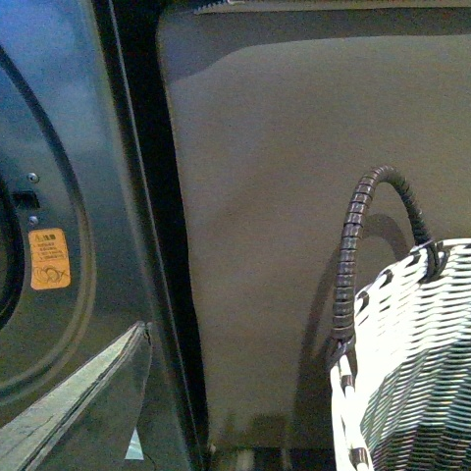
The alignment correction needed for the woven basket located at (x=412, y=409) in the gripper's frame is 14.1 centimetres to the right and 28.8 centimetres down.
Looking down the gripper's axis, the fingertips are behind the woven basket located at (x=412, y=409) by 18.8 centimetres.
